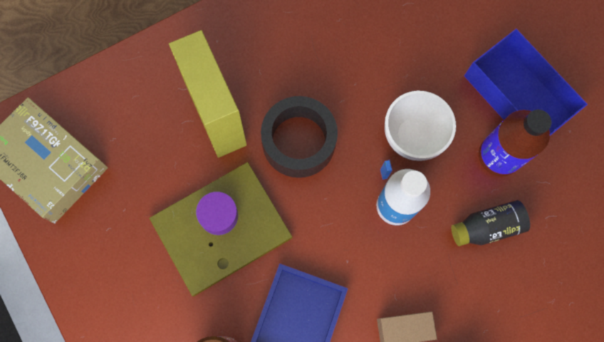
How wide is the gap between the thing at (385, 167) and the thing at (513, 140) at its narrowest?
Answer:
13.7 cm
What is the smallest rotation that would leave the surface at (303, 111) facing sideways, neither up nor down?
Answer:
0°
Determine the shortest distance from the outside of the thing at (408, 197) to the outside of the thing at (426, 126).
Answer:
3.2 cm
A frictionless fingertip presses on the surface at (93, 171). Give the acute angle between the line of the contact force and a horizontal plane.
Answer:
0°
